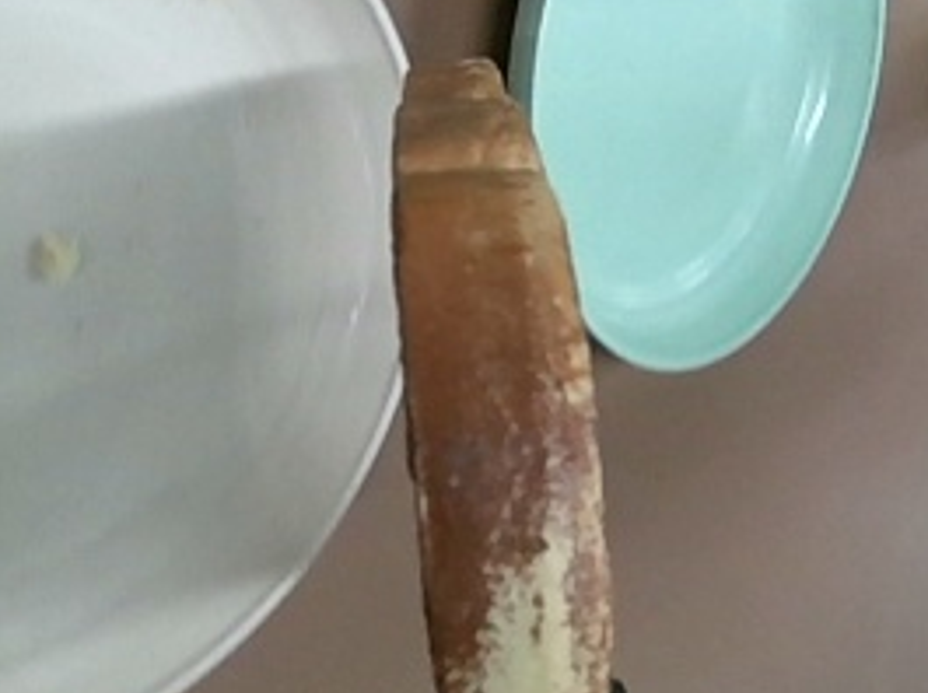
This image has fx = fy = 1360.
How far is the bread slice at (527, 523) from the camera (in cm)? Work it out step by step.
Physical size ≈ 1.8 cm
Edges: (417, 533), (605, 517)
Size in pixels = sqrt((605 - 417)^2 + (533 - 517)^2) = 189 px
Distance = focal length * physical size / size in pixels = 1360 * 1.8 / 189 = 13.0 cm
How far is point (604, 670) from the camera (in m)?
0.135
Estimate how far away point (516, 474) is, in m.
0.124
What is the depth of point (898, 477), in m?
0.704
